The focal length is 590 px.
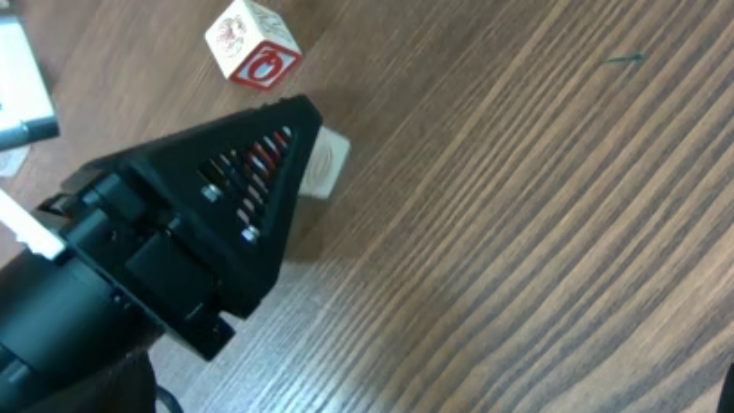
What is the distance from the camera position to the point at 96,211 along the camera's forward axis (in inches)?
7.41

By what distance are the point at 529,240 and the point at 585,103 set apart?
59 millimetres

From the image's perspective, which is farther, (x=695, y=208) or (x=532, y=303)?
(x=532, y=303)

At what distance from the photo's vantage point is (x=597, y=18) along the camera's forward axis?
218 mm

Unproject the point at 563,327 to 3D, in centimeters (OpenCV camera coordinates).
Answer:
(7.7, 4.7, 22.2)

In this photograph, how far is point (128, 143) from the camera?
37.6cm

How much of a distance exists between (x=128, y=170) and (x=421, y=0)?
0.147 metres

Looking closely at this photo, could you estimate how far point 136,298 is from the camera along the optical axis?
0.193m

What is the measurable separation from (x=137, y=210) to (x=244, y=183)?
0.128ft

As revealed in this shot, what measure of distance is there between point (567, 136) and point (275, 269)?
12.3 cm

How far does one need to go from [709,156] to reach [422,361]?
0.143m

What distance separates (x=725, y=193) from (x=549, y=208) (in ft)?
0.210

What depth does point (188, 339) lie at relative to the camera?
19.9 cm

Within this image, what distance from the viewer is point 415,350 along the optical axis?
258 mm

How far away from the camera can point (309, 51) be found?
29.9 centimetres

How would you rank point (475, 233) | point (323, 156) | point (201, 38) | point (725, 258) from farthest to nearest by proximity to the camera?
point (201, 38) → point (323, 156) → point (475, 233) → point (725, 258)

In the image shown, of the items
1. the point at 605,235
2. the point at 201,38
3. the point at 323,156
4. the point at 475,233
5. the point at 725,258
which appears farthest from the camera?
the point at 201,38

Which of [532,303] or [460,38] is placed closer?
[532,303]

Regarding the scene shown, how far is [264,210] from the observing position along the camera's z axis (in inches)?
8.86

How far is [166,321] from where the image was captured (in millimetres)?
195

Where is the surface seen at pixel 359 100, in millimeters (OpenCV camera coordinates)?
(-3, -51, 280)

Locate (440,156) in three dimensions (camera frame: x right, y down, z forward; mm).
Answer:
(33, -22, 255)

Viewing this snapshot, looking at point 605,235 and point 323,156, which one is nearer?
point 605,235
